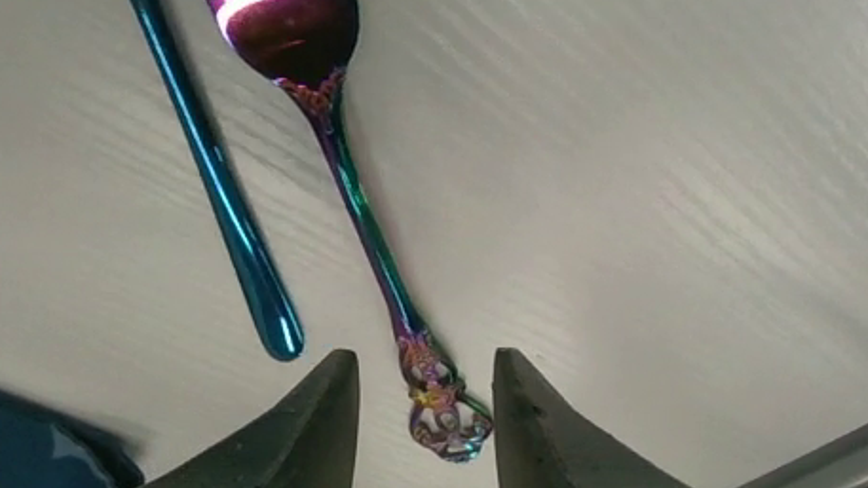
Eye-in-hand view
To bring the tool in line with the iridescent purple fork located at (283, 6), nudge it left.
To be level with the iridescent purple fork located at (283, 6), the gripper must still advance 4 centimeters.
